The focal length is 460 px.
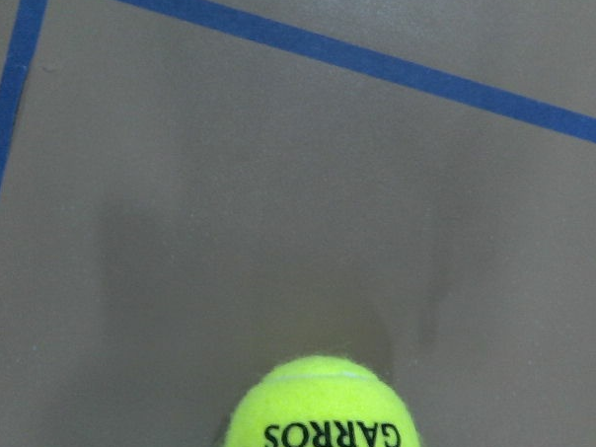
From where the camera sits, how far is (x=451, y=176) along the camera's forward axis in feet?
0.640

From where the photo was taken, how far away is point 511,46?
19.3cm

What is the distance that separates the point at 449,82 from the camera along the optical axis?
0.629 ft

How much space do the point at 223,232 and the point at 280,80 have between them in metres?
0.067

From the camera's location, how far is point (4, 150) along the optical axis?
181mm

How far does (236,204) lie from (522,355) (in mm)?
143

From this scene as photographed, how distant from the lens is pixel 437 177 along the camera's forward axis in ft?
0.638

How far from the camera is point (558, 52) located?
7.66 inches

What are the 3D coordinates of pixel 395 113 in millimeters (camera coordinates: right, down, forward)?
(41, -46, 191)

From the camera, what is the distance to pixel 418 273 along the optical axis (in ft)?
0.647

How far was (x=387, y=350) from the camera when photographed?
198 mm

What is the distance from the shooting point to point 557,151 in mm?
198

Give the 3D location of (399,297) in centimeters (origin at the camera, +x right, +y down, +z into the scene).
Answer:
(4.4, 3.2, 19.7)

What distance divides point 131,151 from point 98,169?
0.015 meters

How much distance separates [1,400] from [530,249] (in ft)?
0.767

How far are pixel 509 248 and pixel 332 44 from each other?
11.6 cm

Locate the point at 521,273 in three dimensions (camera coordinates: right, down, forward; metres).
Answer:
(0.098, 0.022, 0.201)

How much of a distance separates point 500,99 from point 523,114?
0.012 metres
